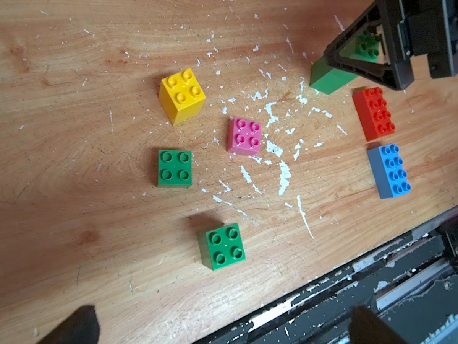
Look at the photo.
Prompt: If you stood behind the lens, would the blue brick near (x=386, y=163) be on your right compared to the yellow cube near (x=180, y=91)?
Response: yes

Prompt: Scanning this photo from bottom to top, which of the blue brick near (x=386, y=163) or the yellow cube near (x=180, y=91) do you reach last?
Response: the yellow cube

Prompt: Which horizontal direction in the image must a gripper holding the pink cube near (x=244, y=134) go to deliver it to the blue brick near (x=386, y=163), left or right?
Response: right

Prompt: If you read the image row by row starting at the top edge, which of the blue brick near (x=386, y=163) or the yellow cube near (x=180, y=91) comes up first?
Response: the yellow cube

